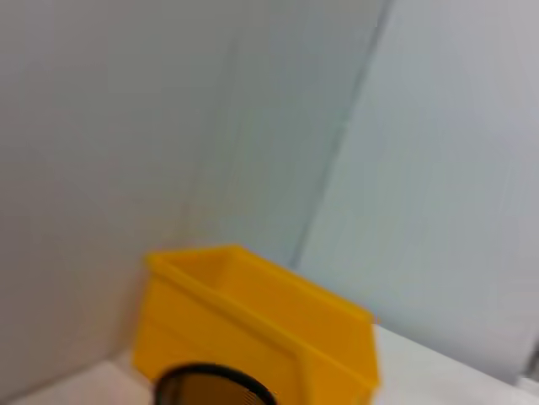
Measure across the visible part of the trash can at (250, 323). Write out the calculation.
Physical span ≈ 23.0 cm
Edge pixels: (141, 304), (374, 346)
Span in the image = √((374 − 141)² + (346 − 304)²) = 237 px
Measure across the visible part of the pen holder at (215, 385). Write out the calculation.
Physical span ≈ 7.3 cm
Edge pixels: (155, 383), (261, 383)
Span in the image = 261 − 155 = 106 px
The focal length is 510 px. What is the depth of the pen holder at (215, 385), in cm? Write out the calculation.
Distance = focal length × physical span / span in the image = 510 × 7.3 / 106 = 35.1 cm
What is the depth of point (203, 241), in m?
0.59
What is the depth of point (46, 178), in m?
0.37
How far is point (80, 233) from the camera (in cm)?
41.6
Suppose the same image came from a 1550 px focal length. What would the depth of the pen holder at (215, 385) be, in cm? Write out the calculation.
Distance = focal length × physical span / span in the image = 1550 × 7.3 / 106 = 106.7 cm
